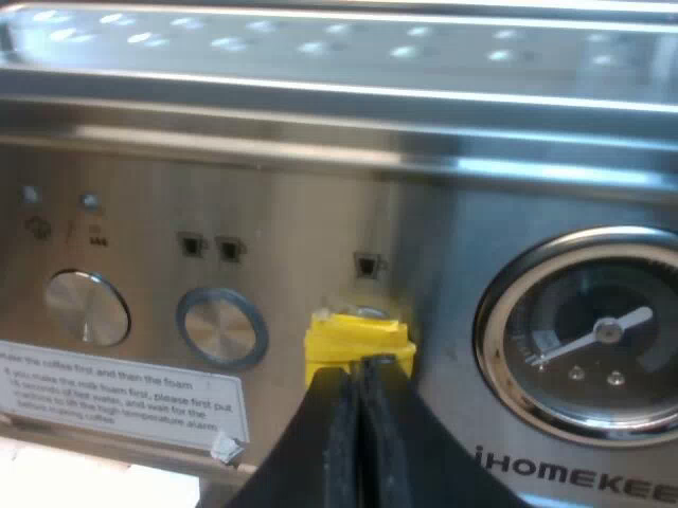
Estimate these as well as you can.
Input: What depth does the camera see the spot at pixel (431,369) at? (in inches) Just the number.
Output: 5.0
Input: If I drew a straight line from the spot at pixel (221,330) to the spot at pixel (431,369), how long would it be? (in inches) Just the number.
Output: 1.7
Input: Give me the depth of the spot at pixel (221,330). (in inches) Just the number.
Output: 5.4
Input: camera to the spot at pixel (465,184) distance pls
(in inches) Just the number.
Output: 4.3
Input: Checking: how far is the spot at pixel (430,87) from my camera right now? (in inches) Just the number.
Output: 4.2
Input: please estimate depth for the spot at pixel (11,69)
(in inches) Just the number.
Output: 4.8
Input: What depth would a depth sensor at the camera report for the spot at pixel (132,169)? (in inches) Just the number.
Output: 4.8
Input: Is the spot at pixel (649,447) in excess of 10 inches from the lens? Reply YES or NO.
Output: NO
